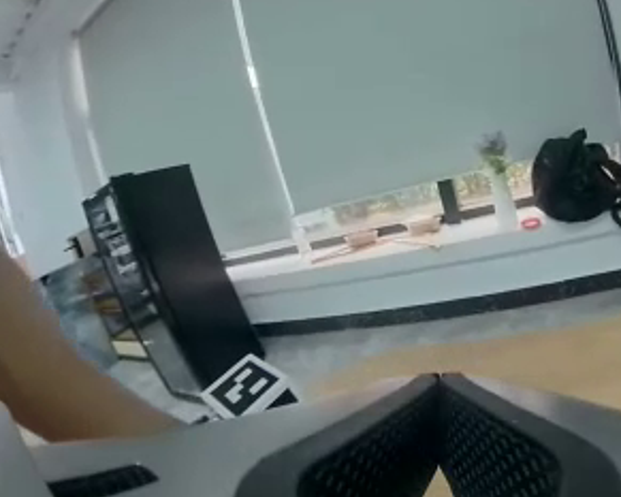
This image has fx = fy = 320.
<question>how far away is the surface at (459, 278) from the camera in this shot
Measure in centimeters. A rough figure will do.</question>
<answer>About 126 cm.</answer>
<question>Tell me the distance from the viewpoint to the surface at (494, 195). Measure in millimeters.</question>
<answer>About 1138 mm.</answer>
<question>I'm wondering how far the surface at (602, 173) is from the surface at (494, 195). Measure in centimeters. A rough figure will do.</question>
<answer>About 45 cm.</answer>
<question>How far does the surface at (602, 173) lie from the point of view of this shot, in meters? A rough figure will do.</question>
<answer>About 0.80 m.</answer>
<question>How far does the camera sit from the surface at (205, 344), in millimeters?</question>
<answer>About 1490 mm.</answer>
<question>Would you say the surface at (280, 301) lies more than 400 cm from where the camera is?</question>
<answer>Nope.</answer>
